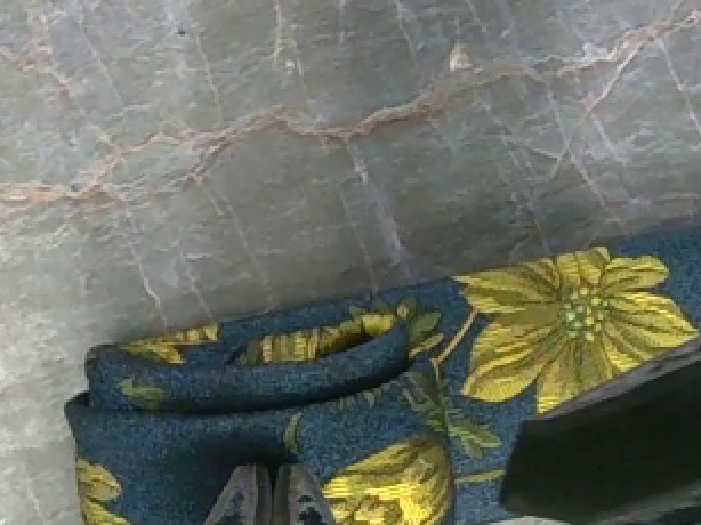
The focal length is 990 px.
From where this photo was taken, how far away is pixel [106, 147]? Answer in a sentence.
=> Measured from the camera, pixel [106, 147] is 17.3 cm away.
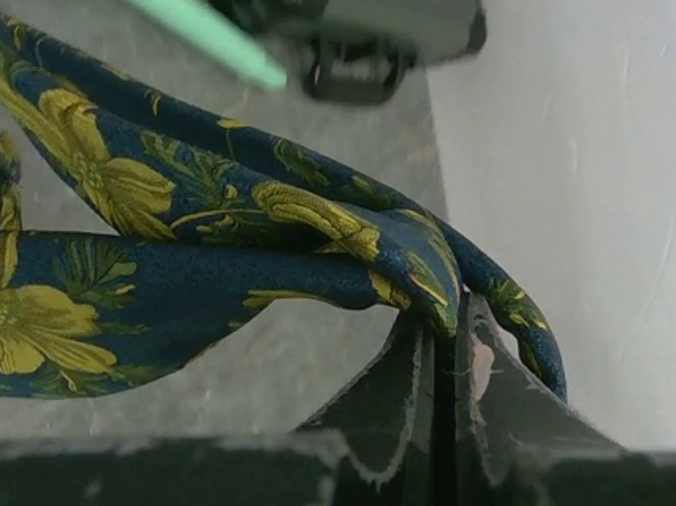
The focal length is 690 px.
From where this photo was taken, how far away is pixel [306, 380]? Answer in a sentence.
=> Measured from the camera, pixel [306, 380] is 67.9 cm away.
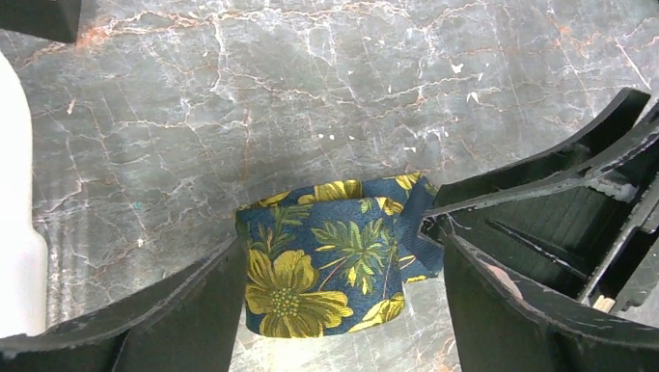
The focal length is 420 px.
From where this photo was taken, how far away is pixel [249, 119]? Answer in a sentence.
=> Measured from the camera, pixel [249, 119] is 23.8 cm away.
